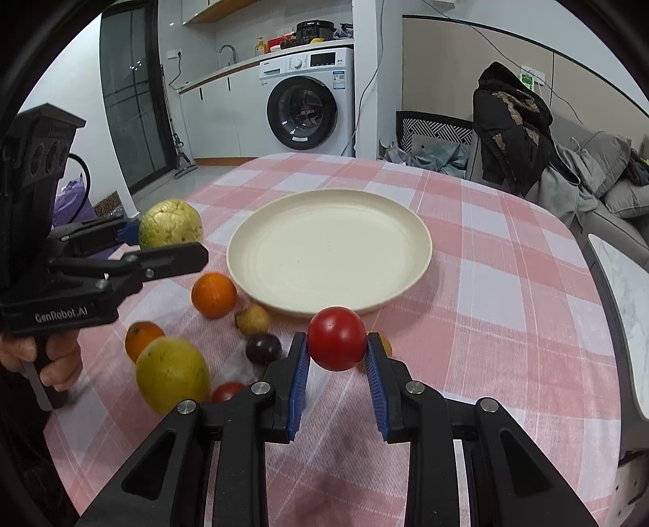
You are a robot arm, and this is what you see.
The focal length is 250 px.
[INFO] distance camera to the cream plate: 25 centimetres
